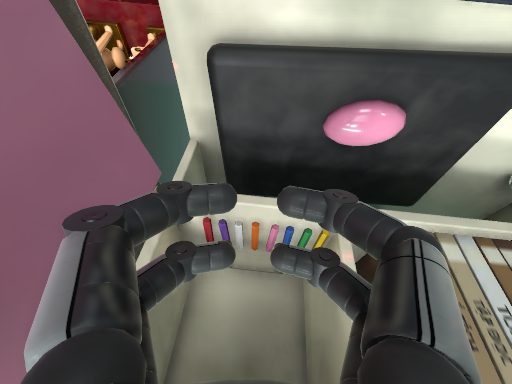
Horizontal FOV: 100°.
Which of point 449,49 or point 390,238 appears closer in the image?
point 390,238

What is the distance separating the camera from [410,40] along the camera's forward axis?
226 millimetres

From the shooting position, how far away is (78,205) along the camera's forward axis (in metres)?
0.142

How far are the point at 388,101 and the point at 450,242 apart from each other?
0.176m

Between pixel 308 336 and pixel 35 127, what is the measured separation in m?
0.400

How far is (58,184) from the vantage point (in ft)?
0.424

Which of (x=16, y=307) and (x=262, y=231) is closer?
(x=16, y=307)

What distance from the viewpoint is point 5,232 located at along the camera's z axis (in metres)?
0.105

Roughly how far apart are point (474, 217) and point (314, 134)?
0.438 metres

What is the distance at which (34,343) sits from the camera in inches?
1.51

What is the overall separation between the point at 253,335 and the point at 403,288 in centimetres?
37.3

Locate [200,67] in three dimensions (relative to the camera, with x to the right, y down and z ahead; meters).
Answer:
(-0.069, -0.154, 0.267)

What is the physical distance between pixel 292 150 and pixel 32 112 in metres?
0.263

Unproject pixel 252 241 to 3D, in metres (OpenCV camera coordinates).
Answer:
(-0.005, 0.069, 0.302)

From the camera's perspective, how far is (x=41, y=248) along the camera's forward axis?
0.120 m

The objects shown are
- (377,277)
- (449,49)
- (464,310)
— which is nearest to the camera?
(377,277)

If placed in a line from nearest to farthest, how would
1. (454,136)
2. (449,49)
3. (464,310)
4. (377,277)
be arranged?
(377,277) → (464,310) → (449,49) → (454,136)

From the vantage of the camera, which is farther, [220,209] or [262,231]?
[262,231]

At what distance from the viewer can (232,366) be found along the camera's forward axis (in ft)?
1.081

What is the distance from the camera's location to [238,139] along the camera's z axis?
306 millimetres

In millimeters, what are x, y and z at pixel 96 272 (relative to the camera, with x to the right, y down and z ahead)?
(-38, 19, 51)

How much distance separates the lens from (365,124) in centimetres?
23.9

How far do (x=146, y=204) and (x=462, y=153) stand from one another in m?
0.386
